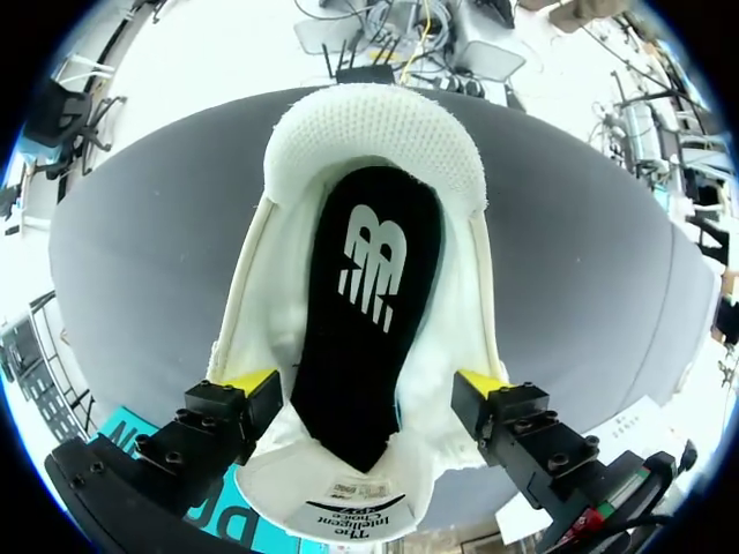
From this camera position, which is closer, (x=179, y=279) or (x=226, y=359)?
(x=226, y=359)

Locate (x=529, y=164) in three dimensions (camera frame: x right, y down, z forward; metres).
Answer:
(0.117, -0.088, 0.136)

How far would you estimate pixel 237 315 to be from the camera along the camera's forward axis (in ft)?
0.278

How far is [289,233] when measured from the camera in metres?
0.097

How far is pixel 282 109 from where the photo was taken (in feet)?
0.415

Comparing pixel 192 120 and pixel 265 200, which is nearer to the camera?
pixel 265 200

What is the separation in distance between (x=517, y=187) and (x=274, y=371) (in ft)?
0.617

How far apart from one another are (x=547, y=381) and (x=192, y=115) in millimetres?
411

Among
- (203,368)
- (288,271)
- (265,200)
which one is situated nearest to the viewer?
(265,200)

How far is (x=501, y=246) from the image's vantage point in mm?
152

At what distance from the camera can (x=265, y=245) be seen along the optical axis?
0.286ft

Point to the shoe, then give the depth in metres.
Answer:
[370,139], 0.065 metres

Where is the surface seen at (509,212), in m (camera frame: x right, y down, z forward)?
(0.098, -0.049, 0.146)

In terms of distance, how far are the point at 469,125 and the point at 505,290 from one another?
4.77 inches

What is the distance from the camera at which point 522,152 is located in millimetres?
134

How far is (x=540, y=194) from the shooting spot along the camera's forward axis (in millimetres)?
141

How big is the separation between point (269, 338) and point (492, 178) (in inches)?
6.52

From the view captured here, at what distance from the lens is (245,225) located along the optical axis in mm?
148
